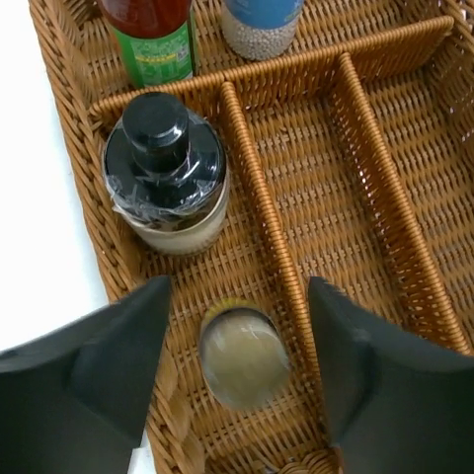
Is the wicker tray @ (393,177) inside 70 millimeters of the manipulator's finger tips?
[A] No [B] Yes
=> A
